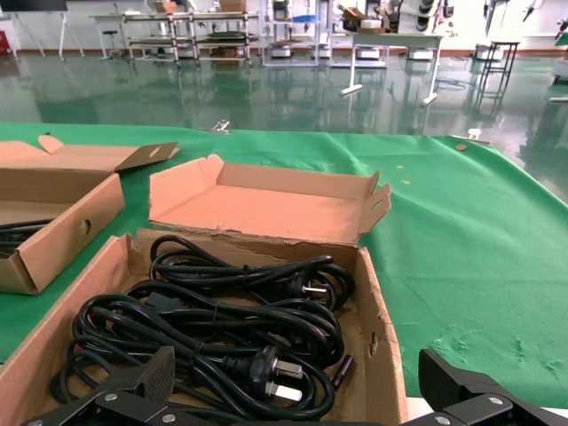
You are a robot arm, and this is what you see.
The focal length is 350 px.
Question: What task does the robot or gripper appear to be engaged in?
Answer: Handling or packing power cords

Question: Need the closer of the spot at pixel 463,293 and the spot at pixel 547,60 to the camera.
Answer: the spot at pixel 463,293

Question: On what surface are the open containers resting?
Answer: They are resting on a table covered with a green cloth.

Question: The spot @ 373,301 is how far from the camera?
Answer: about 25.4 cm

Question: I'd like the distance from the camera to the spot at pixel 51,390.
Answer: about 24.7 cm

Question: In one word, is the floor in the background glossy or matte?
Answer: Glossy

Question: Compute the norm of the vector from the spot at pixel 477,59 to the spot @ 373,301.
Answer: about 606.9 cm

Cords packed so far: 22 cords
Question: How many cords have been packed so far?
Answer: 22 cords

